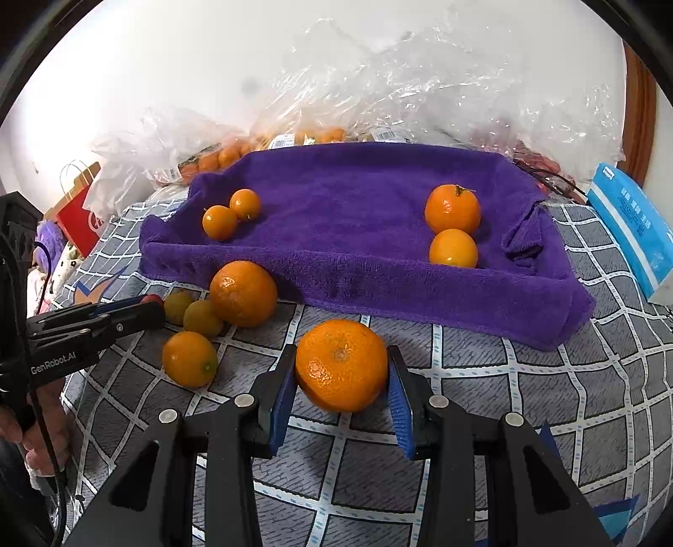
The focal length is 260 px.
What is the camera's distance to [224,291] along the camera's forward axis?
0.14 metres

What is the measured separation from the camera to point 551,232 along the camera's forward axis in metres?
0.14

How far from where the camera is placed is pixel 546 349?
114 millimetres

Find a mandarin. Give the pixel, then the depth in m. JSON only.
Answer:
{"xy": [342, 365], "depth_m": 0.094}

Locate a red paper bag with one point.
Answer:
[82, 222]

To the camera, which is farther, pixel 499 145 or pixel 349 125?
pixel 349 125

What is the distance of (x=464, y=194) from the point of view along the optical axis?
16.2 cm

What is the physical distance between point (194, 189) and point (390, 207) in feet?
0.70

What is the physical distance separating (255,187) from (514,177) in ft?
0.95

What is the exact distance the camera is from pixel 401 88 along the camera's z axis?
0.25 metres

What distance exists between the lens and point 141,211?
33.8 cm

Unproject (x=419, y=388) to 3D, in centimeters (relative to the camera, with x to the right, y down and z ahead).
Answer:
(2.7, 3.5, 8.1)

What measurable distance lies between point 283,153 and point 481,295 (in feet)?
0.94

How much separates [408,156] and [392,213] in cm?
10.0

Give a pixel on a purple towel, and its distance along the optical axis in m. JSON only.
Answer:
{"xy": [358, 219], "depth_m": 0.217}

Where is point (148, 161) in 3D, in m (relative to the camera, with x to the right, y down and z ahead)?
(-0.303, -0.196, 0.288)

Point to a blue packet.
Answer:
(631, 227)

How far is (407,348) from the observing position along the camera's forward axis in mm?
135

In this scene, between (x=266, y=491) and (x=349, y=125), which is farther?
(x=349, y=125)

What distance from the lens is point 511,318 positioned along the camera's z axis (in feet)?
0.39
